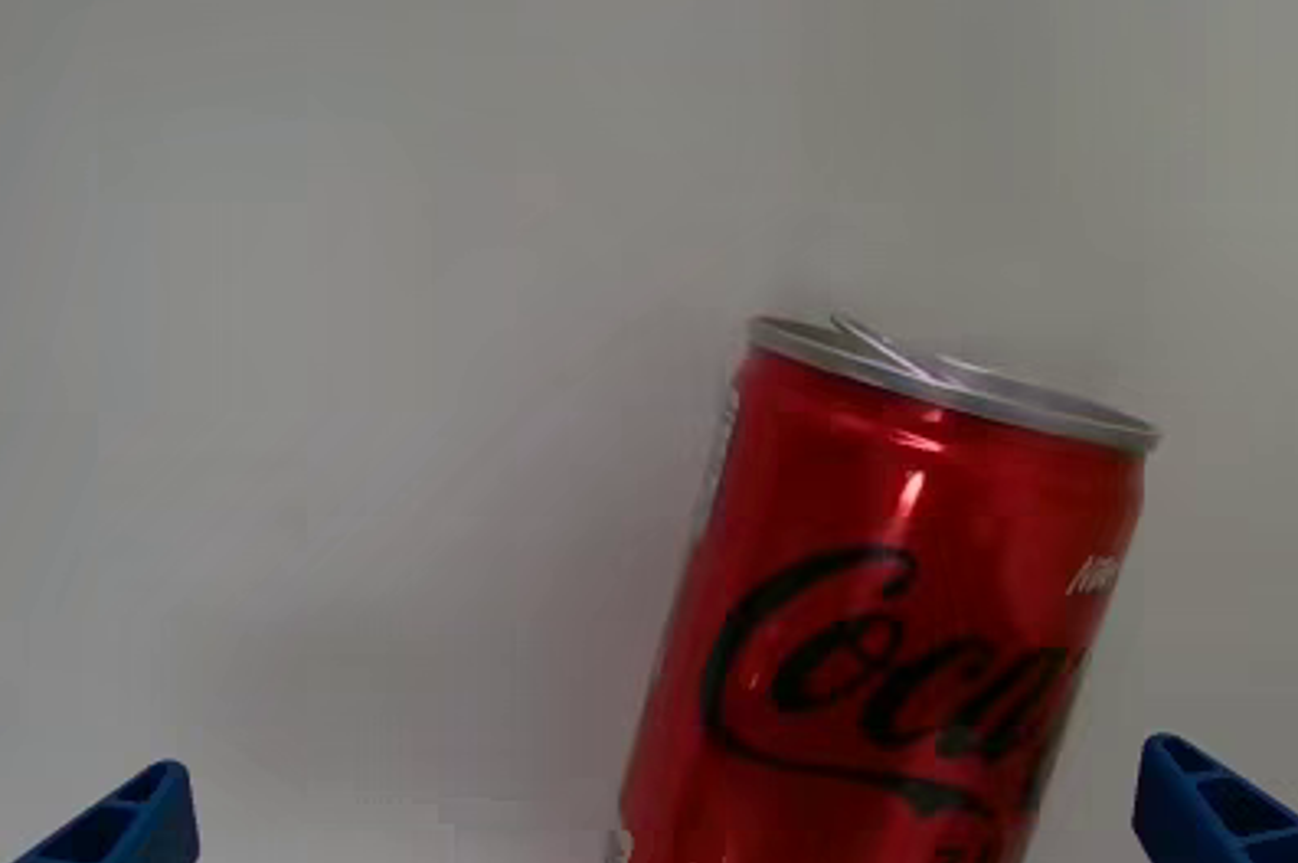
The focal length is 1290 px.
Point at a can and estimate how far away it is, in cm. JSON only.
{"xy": [871, 655], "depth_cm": 14.0}
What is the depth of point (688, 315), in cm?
18.3
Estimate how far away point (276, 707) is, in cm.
18.6
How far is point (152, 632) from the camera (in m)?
0.181
